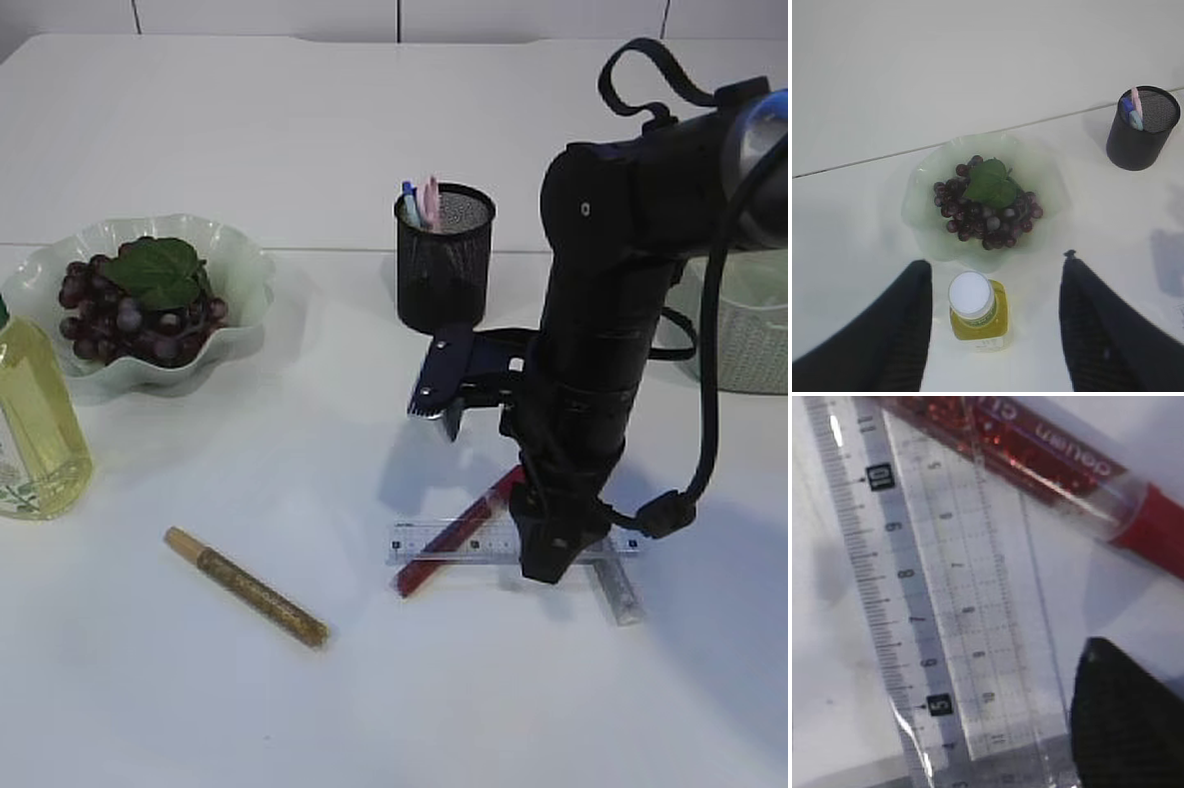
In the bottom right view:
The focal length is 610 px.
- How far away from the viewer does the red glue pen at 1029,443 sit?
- 4.4 inches
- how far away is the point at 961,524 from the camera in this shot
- 4.6 inches
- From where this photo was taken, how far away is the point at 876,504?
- 4.5 inches
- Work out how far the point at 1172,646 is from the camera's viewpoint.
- 5.5 inches
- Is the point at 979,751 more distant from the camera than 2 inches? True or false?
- true
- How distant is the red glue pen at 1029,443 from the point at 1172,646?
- 2.3 inches
